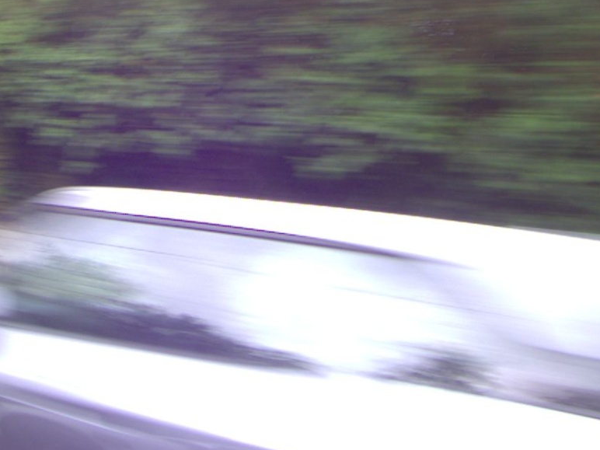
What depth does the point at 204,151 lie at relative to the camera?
965cm

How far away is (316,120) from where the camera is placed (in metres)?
7.72

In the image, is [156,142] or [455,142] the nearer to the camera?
[455,142]

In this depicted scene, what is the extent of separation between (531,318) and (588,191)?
5344mm

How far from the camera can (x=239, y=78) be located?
26.0 feet

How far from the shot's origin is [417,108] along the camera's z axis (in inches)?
292

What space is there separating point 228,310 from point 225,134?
6.36m

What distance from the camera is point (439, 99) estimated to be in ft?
24.1

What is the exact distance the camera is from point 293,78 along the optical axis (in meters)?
7.62

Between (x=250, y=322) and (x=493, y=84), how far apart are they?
5.41 meters

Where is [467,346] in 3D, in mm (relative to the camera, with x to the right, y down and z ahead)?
(407, 291, 1985)

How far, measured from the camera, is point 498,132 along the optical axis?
23.4 ft

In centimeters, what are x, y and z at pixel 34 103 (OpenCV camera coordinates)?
(-338, -149, 944)

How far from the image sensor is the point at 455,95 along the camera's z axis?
286 inches

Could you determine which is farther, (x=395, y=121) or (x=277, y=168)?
(x=277, y=168)

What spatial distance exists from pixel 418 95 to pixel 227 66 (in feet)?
6.39

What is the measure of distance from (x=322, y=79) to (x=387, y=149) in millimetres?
1485

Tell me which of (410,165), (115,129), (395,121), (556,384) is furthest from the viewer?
(115,129)

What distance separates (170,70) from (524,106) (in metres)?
3.86

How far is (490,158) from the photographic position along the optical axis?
289 inches

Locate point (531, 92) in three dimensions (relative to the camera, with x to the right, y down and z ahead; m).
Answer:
(2.03, -1.15, 7.26)

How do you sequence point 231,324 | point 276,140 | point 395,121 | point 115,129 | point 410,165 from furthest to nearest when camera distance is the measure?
point 115,129
point 410,165
point 276,140
point 395,121
point 231,324
